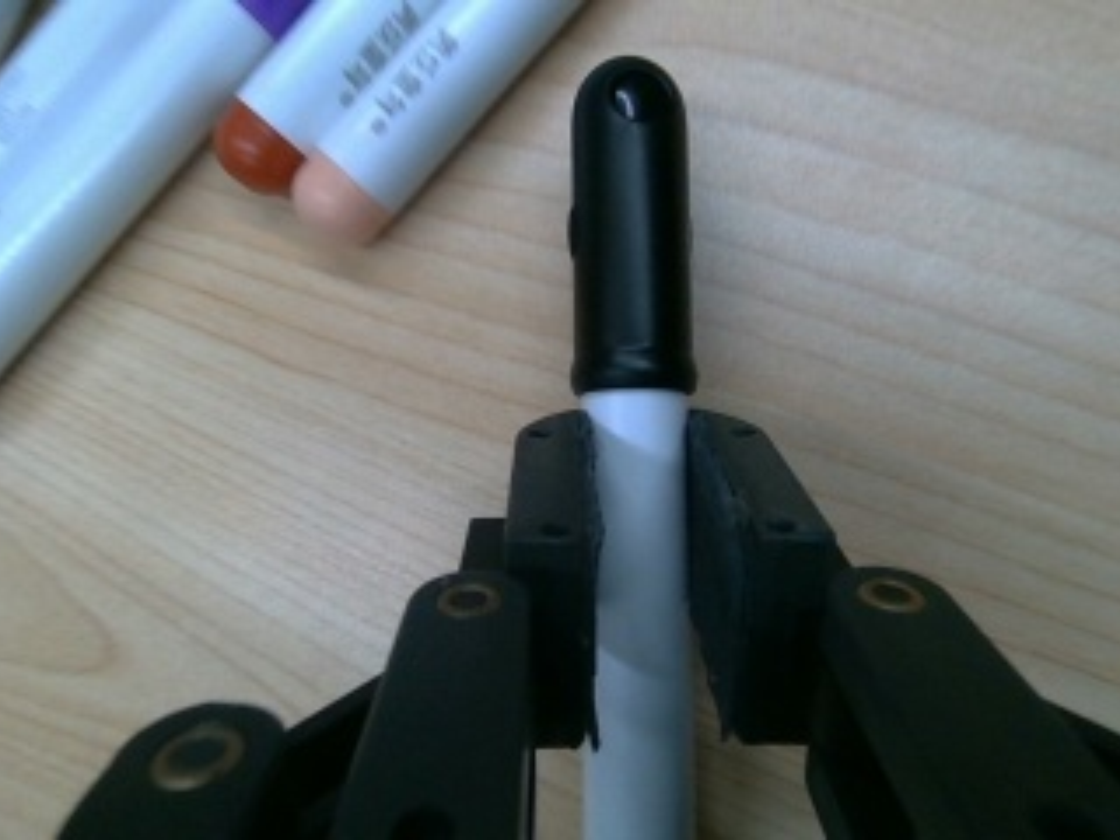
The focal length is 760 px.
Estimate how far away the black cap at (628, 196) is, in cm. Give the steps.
True span ≈ 3.8 cm
Edges: (625, 57), (633, 386)
Apparent span = √((633 − 625)² + (386 − 57)²) = 329 px
Depth = focal length × true span / apparent span = 760 × 3.8 / 329 = 8.8 cm
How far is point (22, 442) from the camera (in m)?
0.130
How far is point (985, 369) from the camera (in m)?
0.114
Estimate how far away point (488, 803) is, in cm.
4.8
